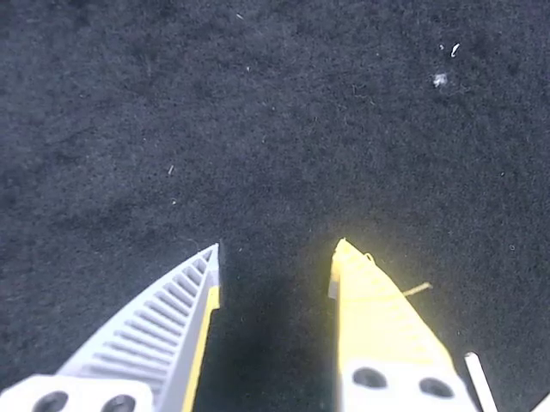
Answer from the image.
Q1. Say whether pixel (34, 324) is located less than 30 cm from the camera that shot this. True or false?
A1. true

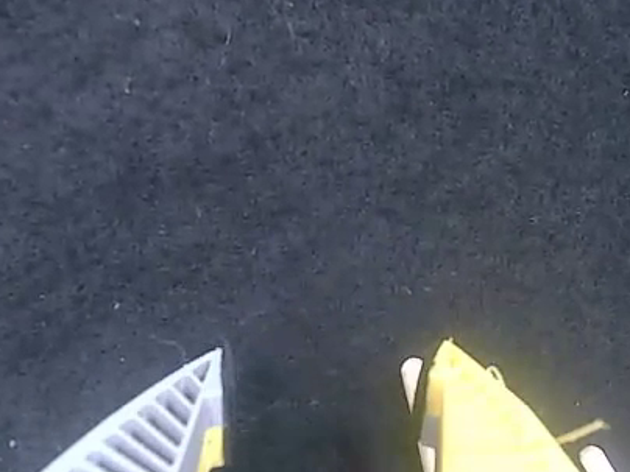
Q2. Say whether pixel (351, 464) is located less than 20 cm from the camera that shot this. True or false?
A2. true

